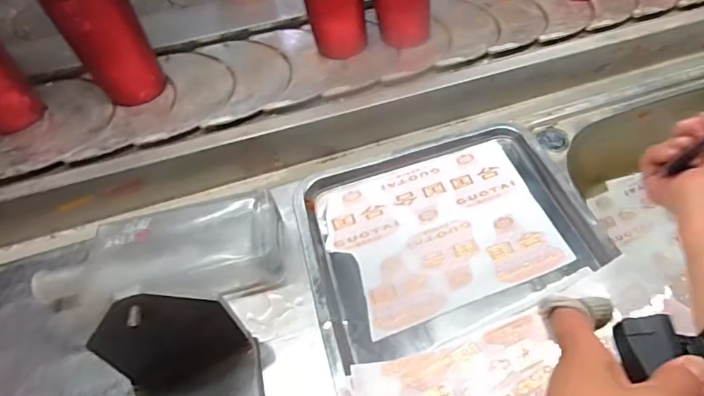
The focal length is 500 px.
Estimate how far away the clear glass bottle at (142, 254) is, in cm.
48.9
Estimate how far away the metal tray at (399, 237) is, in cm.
51.9
